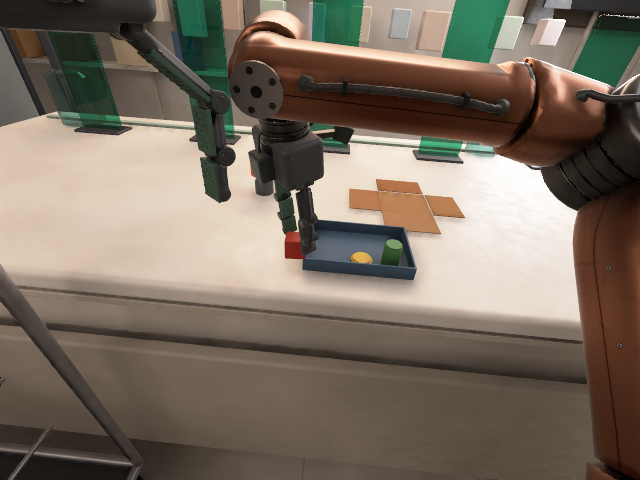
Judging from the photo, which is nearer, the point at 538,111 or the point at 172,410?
the point at 538,111

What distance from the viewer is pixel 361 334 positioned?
69.8 centimetres

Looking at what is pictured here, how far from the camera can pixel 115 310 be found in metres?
0.72

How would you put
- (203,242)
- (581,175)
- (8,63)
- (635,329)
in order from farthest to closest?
(8,63), (203,242), (581,175), (635,329)

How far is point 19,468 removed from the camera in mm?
680

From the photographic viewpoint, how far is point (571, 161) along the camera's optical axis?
28.2cm

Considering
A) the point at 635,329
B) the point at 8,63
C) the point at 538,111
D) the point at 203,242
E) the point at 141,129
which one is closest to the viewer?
the point at 635,329

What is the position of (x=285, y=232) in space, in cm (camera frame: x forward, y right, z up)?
(53.4, -6.2, 1.3)

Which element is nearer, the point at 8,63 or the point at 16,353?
the point at 16,353

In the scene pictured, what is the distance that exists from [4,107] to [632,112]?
317.2 centimetres

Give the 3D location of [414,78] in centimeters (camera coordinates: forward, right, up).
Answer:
(24.5, 7.8, 13.3)

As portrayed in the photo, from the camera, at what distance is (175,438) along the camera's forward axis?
3.009ft

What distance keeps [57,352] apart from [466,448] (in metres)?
0.99

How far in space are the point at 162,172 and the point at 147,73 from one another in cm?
252.6

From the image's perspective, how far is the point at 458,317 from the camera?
529 mm

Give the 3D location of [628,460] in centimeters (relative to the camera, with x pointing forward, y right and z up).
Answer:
(20.4, 21.2, -15.1)

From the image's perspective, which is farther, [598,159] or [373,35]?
[373,35]

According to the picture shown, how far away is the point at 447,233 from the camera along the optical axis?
73.4cm

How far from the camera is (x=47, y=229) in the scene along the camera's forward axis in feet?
2.14

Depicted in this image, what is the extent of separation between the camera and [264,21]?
27.4cm

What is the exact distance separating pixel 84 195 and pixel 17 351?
1.304 feet

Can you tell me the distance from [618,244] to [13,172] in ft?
4.30

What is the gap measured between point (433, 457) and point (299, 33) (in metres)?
1.06
